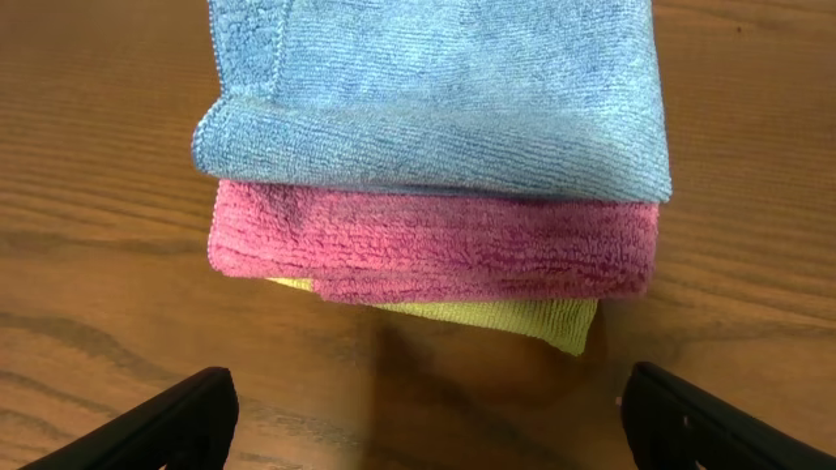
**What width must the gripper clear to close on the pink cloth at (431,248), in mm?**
38 mm

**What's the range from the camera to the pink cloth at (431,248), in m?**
0.14 m

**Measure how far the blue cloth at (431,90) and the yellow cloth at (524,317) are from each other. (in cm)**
9 cm

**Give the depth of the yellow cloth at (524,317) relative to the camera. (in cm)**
17 cm

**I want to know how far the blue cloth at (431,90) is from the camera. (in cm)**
15 cm

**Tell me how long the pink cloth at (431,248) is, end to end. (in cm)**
15 cm

